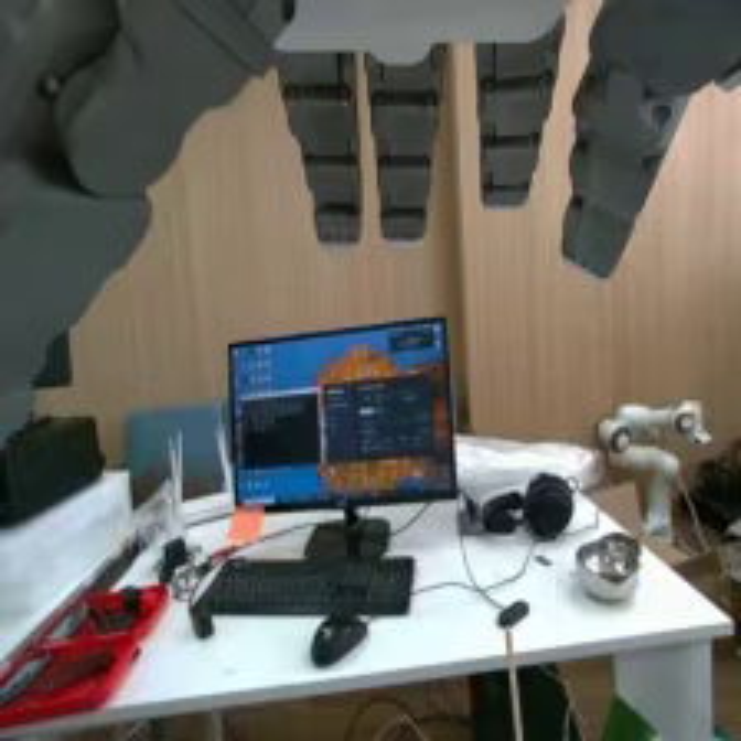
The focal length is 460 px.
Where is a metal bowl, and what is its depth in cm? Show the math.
Pixel: (607, 570)
Endpoints: (577, 567), (640, 567)
Apparent size = 640 − 577 = 63 px
Real size ≈ 11.0 cm
Depth = focal length × real size / apparent size = 460 × 11.0 / 63 = 80.3 cm
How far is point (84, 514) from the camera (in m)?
1.162
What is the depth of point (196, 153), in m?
2.781
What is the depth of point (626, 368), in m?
2.790
